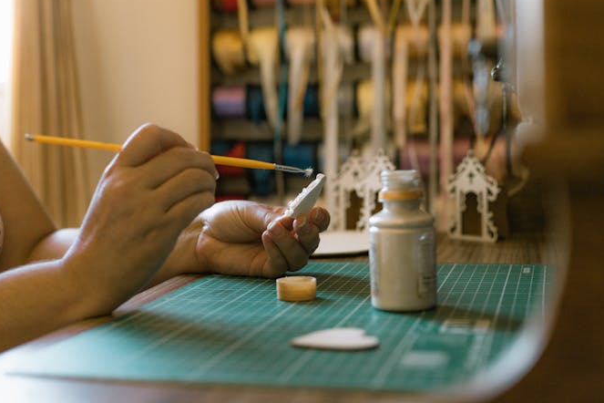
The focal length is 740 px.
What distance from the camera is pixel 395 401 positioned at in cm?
49

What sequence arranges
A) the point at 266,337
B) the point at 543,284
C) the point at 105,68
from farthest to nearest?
the point at 105,68, the point at 543,284, the point at 266,337

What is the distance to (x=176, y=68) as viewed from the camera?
9.40 ft

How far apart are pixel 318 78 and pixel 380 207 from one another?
0.99 meters

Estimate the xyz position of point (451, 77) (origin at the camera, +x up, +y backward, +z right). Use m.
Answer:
(0.40, -2.37, 0.48)

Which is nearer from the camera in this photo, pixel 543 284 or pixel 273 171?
pixel 543 284

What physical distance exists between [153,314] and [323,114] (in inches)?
70.1

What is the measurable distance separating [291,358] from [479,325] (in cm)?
20

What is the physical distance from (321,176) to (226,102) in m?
1.56

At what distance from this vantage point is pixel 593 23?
0.34m

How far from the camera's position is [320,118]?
101 inches

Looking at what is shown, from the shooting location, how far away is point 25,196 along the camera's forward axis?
129 centimetres

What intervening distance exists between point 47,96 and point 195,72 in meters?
0.56

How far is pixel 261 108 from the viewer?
255 cm

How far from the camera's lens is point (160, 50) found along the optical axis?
288 centimetres

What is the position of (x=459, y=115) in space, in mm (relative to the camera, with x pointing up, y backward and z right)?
(277, -2374, 507)

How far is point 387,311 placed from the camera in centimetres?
77

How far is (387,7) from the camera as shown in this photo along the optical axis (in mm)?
2442

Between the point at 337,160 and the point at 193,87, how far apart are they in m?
0.70

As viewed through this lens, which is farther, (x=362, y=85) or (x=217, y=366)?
(x=362, y=85)

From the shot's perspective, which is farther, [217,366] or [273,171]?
[273,171]

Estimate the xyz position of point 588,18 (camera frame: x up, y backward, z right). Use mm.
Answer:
(85, -343, 133)

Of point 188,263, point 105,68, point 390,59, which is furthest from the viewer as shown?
point 105,68
